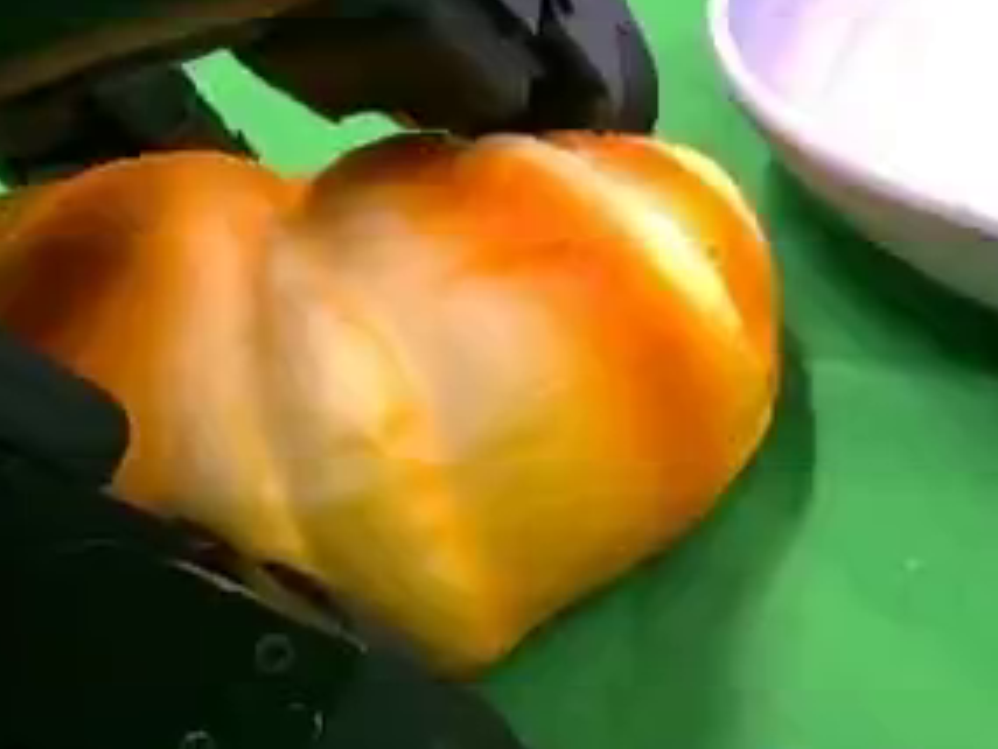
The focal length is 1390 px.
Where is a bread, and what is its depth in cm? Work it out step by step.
Location: (446, 379)
Edges: (331, 168), (368, 611)
Span in the image = √((368 − 331)² + (611 − 168)²) = 445 px
Real span ≈ 4.3 cm
Depth = focal length × real span / span in the image = 1390 × 4.3 / 445 = 13.4 cm
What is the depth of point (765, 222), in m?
0.195
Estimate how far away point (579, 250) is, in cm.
13.1
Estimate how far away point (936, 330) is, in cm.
16.3
